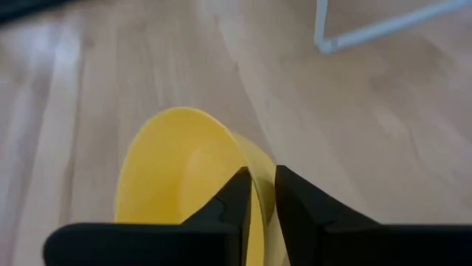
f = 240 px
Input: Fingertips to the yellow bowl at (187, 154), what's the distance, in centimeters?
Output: 6.7 centimeters.
